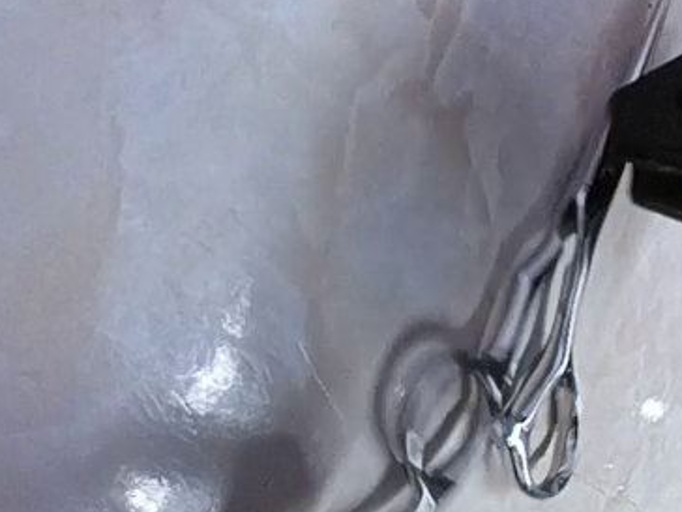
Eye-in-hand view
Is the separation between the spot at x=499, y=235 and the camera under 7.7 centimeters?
no
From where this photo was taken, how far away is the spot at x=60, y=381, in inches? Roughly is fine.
I'd say 3 inches.
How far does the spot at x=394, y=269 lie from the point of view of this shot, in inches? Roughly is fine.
Maybe 5 inches.
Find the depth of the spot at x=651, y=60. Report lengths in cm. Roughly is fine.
About 16 centimeters from the camera.
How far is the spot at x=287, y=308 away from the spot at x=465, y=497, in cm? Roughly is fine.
It's about 6 centimeters.
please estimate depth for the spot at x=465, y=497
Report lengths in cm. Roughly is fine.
13 centimeters or so.
